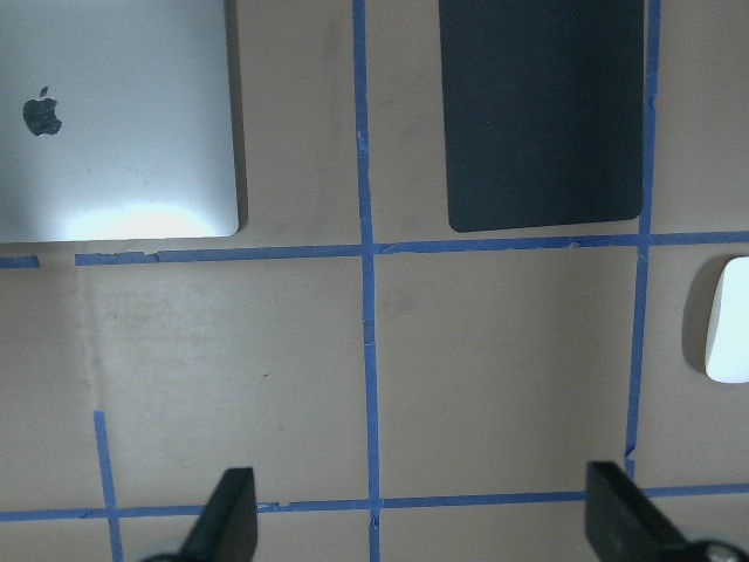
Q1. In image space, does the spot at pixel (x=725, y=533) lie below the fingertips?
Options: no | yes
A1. yes

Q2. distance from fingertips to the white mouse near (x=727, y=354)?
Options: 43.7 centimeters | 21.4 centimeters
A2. 43.7 centimeters

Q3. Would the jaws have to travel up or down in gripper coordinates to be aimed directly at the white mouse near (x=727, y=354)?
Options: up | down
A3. down

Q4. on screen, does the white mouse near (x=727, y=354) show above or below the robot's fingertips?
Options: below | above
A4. above

